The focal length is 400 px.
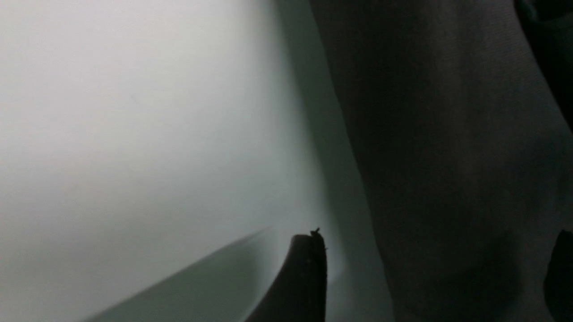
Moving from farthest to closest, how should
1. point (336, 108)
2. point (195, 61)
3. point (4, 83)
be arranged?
1. point (336, 108)
2. point (195, 61)
3. point (4, 83)

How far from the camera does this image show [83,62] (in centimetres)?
10.5

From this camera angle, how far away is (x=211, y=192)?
4.92 inches

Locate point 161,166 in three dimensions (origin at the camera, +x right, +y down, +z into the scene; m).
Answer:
(-0.036, 0.000, 0.117)

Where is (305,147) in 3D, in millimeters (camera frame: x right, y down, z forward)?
(6, -6, 141)

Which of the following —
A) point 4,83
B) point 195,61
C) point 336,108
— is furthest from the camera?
point 336,108

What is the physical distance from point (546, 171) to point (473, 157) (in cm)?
3.6

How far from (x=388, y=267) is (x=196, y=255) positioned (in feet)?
0.23

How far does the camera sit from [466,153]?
13.1 centimetres

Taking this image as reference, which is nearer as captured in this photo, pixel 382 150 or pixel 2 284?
pixel 2 284

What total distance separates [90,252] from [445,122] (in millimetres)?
110

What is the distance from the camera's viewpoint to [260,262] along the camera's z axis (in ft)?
0.44

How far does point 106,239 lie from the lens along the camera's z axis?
0.11 metres

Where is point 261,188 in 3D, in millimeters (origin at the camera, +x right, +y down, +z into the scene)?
(-9, 7, 134)

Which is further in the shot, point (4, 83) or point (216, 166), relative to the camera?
point (216, 166)

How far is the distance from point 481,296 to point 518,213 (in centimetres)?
3.2

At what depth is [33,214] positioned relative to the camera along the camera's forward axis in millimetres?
101

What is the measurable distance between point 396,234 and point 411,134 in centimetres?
3.7

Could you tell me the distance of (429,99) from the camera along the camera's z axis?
4.88 inches

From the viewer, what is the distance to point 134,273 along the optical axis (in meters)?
0.12

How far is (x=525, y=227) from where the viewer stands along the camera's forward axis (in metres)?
0.14

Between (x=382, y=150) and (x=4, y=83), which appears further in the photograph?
(x=382, y=150)

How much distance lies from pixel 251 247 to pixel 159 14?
0.249 feet
